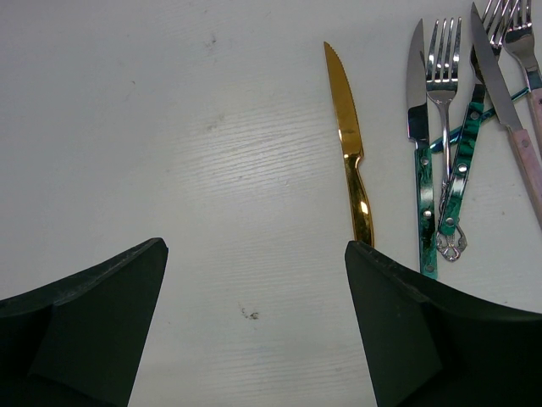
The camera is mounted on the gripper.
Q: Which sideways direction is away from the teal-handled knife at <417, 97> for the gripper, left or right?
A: left
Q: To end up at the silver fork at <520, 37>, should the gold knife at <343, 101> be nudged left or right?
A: right
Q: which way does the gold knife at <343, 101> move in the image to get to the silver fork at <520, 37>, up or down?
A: up
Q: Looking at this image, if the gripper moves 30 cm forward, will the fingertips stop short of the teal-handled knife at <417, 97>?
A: nope
